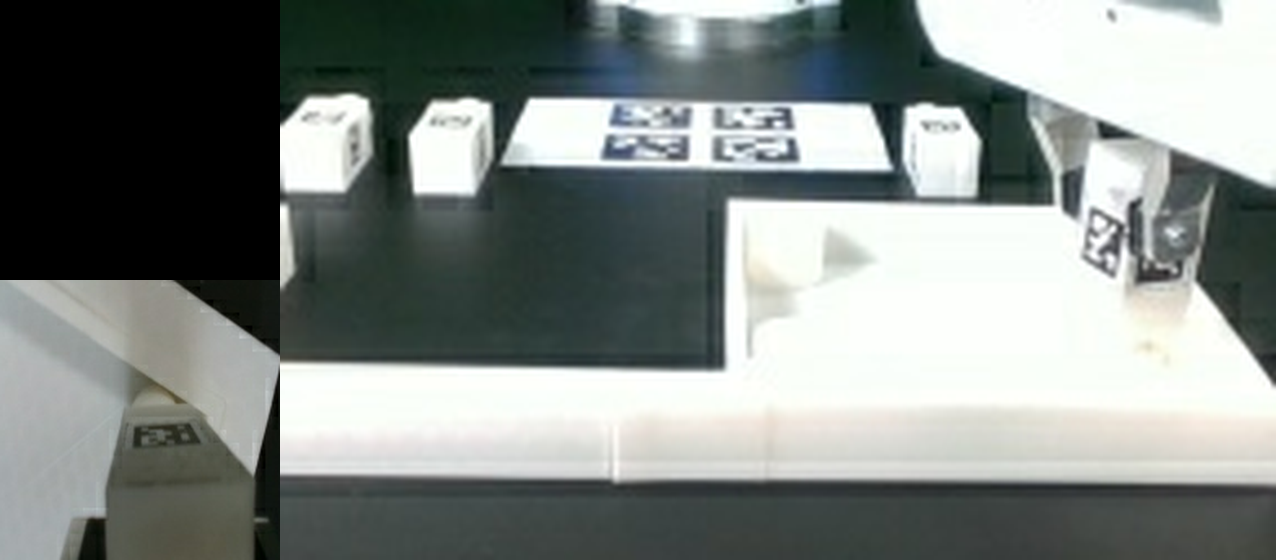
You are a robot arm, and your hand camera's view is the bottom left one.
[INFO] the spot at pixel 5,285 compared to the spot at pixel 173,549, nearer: The spot at pixel 173,549
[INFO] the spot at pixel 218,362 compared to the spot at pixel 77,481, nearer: The spot at pixel 218,362
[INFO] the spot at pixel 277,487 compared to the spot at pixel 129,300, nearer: The spot at pixel 129,300
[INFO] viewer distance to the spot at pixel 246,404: 11.9 centimetres
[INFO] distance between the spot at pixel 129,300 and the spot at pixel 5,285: 7.1 centimetres
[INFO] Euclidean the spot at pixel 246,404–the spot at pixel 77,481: 9.5 centimetres
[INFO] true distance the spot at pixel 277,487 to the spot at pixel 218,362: 7.0 centimetres
